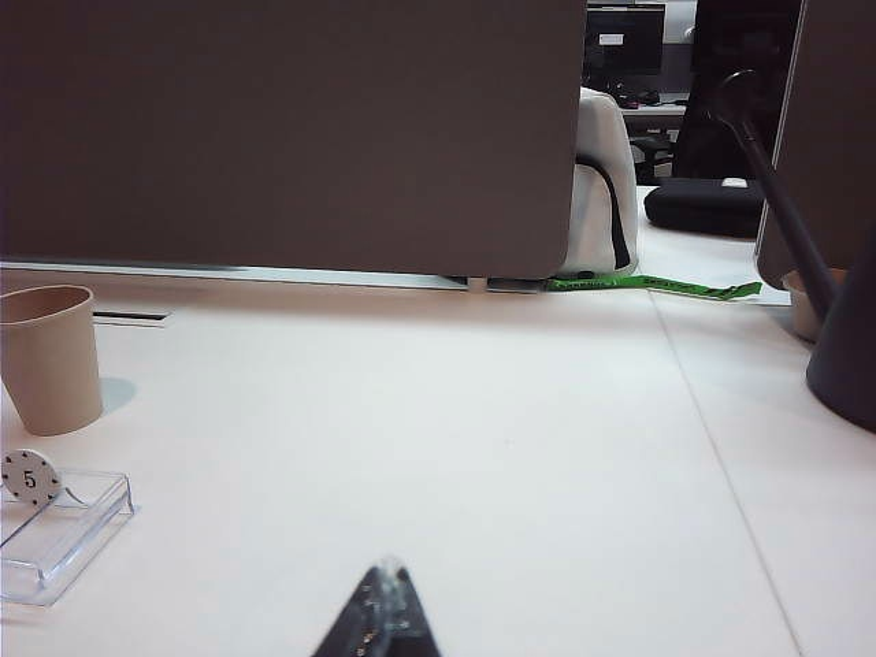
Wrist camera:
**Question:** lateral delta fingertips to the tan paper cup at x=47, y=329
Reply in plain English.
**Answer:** 0.267m to the left.

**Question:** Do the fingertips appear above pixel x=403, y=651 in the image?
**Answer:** Yes.

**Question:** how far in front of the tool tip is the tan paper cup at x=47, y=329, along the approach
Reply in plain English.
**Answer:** About 0.293m.

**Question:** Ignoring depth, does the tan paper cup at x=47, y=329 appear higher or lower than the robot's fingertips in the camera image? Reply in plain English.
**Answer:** In the camera image, the tan paper cup at x=47, y=329 appears higher than the robot's fingertips.

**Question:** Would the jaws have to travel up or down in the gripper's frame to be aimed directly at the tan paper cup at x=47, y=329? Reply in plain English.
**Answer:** It's down.

